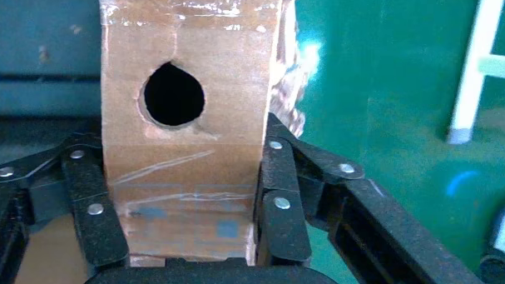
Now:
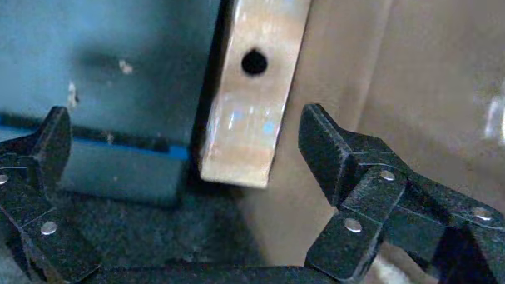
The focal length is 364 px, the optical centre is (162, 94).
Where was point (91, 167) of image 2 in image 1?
[63, 100]
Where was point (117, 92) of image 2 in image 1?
[73, 47]
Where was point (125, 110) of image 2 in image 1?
[80, 59]
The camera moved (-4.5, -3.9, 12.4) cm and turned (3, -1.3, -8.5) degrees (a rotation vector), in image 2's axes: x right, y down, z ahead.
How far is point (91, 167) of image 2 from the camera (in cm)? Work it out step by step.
In image 1: (63, 100)
Lens distortion: small
Without the rotation = (63, 100) rotated by (-3, 1.3, 8.5) degrees = (70, 105)
Parallax in y = 105 - 167 = -62 px
Pixels from centre = 105 - 94 = 11 px
Depth = (focal length * move down - pixels from centre * move ahead) / parallax = (364 * (-3.9) - 11 * 12.4) / (-62) = (-1419.6 - 136.4) / (-62) = -1556 / (-62) = 25.1 cm
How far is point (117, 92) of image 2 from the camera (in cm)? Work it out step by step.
In image 1: (73, 47)
Lens distortion: small
Without the rotation = (73, 47) rotated by (-3, 1.3, 8.5) degrees = (89, 55)
Parallax in y = 55 - 92 = -37 px
Pixels from centre = 55 - 94 = -39 px
Depth = (focal length * move down - pixels from centre * move ahead) / parallax = (364 * (-3.9) - (-39) * 12.4) / (-37) = (-1419.6 - (-483.6)) / (-37) = -936 / (-37) = 25.3 cm
